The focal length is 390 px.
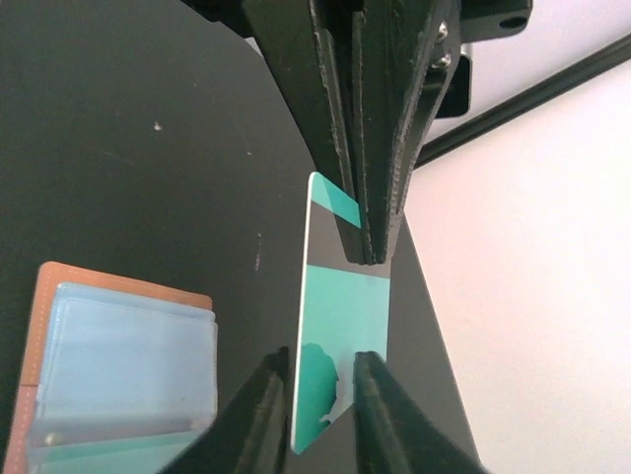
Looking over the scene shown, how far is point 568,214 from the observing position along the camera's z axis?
0.64 metres

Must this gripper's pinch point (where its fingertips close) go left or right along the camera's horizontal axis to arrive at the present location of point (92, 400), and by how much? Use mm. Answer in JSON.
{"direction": "left", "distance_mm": 104}

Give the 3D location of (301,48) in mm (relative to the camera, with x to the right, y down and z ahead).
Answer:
(-3, -46, 94)

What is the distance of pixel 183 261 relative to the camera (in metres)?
0.27

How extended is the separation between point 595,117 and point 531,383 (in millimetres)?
466

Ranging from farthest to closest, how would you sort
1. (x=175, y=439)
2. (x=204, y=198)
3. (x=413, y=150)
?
(x=204, y=198) > (x=175, y=439) > (x=413, y=150)

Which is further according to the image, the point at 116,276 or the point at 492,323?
the point at 492,323

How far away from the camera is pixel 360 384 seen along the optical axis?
3.25 inches

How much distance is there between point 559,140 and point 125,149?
0.72 metres

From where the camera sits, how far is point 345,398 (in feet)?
0.30

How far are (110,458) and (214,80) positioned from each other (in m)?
0.35

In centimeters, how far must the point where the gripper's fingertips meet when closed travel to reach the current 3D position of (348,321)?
1.4

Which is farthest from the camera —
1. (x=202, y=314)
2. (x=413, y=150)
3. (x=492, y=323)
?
(x=492, y=323)

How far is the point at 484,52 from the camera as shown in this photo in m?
0.64

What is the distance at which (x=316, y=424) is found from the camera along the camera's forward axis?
7.9 cm

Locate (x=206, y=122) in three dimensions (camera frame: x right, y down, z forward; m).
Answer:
(-0.098, -0.107, 0.359)

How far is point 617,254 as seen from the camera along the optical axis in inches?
22.80

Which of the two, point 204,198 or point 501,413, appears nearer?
point 204,198

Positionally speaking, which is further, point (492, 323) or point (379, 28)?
point (492, 323)

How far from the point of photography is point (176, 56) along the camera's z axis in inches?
14.29

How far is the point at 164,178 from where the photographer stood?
0.931ft

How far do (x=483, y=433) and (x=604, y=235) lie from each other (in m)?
0.36

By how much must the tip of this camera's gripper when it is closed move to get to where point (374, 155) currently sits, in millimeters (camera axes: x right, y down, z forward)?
(13, -55, 5)

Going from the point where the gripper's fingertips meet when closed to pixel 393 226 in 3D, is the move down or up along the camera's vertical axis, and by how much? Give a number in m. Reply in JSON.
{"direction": "up", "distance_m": 0.037}

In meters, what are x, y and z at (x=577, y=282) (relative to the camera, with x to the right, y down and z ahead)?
(0.416, 0.070, 0.598)

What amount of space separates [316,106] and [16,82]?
21.4 cm
